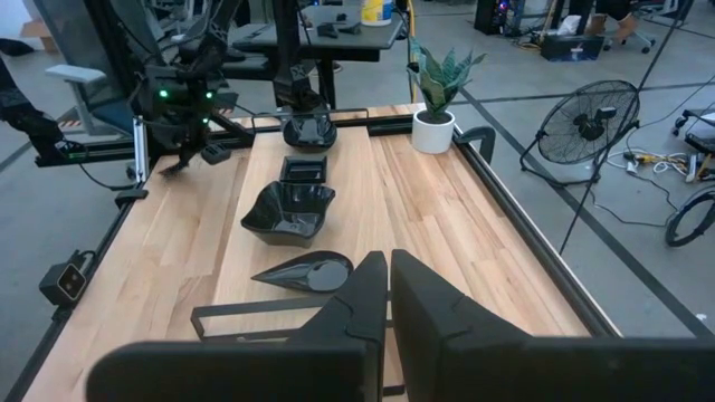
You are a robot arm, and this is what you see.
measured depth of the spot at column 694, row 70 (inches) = 140
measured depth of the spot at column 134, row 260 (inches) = 24
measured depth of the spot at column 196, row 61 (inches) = 25
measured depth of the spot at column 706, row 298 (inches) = 60
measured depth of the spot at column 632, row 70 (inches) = 143
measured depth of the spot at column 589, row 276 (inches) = 64
